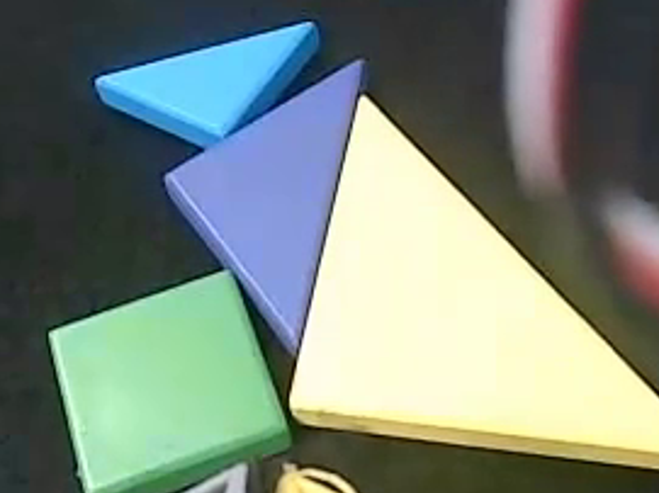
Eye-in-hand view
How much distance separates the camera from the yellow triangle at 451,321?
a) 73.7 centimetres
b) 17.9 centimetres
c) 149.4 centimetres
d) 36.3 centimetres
b
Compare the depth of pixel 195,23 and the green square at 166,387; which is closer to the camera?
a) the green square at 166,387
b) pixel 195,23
a
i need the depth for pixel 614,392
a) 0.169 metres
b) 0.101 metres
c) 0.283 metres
a
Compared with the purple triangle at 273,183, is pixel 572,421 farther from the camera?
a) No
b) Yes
a
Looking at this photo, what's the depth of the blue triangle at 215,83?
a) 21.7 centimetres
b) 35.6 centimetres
a
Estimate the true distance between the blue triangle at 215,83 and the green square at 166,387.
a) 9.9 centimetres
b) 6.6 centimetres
b
